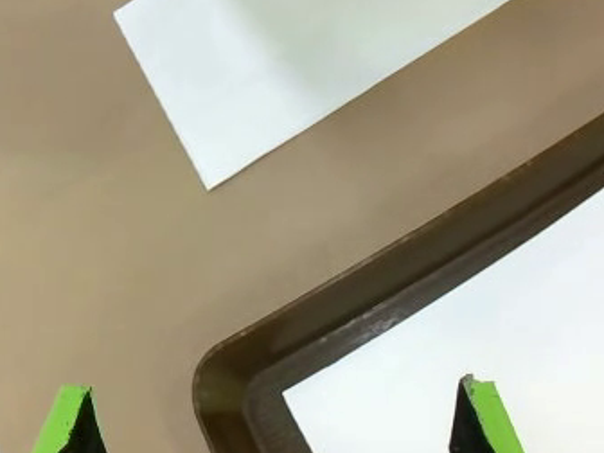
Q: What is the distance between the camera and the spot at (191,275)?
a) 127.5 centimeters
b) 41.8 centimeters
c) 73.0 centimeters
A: b
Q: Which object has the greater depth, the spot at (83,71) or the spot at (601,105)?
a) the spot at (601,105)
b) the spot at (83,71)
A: b
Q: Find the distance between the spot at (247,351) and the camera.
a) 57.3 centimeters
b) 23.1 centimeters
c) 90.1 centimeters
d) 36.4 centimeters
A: d
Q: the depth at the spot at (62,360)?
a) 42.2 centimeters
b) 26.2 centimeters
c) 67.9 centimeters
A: a
